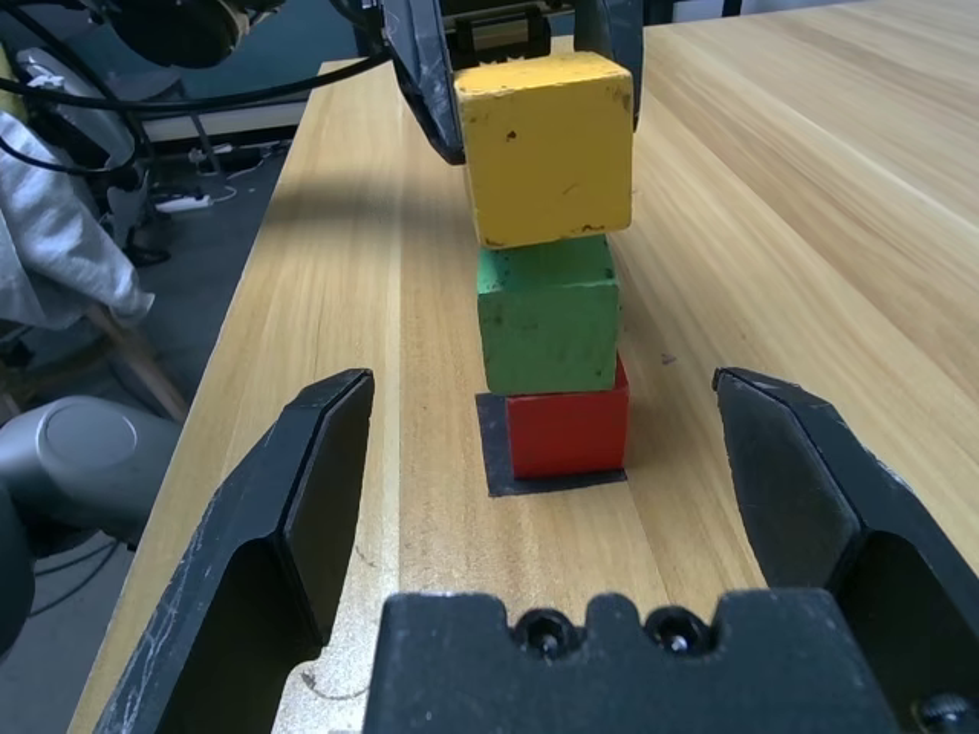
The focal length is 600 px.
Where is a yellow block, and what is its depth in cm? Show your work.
Pixel: (548, 118)
Edges: (467, 160), (630, 137)
Size in the image = √((630 - 467)² + (160 - 137)²) = 165 px
True size ≈ 3.9 cm
Depth = focal length × true size / size in the image = 600 × 3.9 / 165 = 14.2 cm
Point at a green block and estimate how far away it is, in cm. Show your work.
Pixel: (548, 297)
Edges: (479, 323), (619, 311)
Size in the image = √((619 - 479)² + (323 - 311)²) = 141 px
True size ≈ 3.9 cm
Depth = focal length × true size / size in the image = 600 × 3.9 / 141 = 16.6 cm
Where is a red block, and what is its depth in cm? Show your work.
Pixel: (562, 431)
Edges: (509, 429), (626, 413)
Size in the image = √((626 - 509)² + (429 - 413)²) = 118 px
True size ≈ 3.8 cm
Depth = focal length × true size / size in the image = 600 × 3.8 / 118 = 19.3 cm
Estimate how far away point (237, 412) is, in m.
0.25
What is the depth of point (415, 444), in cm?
22.7
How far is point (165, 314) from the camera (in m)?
1.56
